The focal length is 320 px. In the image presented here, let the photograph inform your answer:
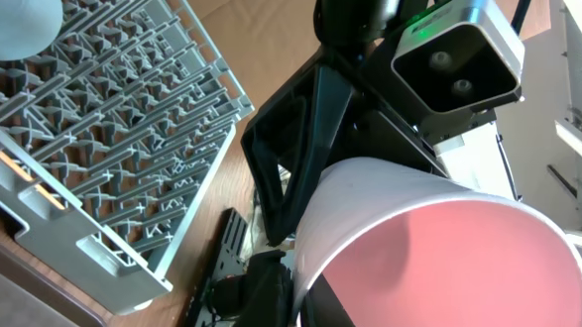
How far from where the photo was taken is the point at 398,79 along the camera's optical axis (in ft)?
0.527

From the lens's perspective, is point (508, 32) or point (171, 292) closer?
point (508, 32)

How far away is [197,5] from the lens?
2.574 feet

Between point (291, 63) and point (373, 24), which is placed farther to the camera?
point (291, 63)

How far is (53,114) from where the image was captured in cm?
40.5

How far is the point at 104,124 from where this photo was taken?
18.25 inches

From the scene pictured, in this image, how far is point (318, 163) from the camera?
0.440ft

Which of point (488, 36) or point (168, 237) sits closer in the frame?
point (488, 36)

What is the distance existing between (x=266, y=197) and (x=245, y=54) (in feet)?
2.510

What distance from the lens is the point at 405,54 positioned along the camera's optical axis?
14.9 cm

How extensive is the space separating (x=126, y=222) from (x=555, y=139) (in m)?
4.631

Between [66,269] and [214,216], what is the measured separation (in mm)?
314

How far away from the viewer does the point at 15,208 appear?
309mm

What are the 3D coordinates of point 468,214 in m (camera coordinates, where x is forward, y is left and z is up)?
(0.105, -0.059, -0.017)

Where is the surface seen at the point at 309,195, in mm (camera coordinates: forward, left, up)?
(131, -8, -13)

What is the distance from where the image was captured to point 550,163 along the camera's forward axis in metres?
3.819

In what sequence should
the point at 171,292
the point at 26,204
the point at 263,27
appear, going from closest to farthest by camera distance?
the point at 26,204
the point at 171,292
the point at 263,27

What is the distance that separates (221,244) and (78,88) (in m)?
0.351

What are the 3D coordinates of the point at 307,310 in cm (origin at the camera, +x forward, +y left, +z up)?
(6.5, -0.3, -3.0)

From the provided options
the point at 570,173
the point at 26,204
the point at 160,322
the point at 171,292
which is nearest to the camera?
the point at 26,204

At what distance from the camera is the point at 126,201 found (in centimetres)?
46.1

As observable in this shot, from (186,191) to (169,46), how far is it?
31.4 cm

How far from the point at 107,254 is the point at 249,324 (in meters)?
0.353
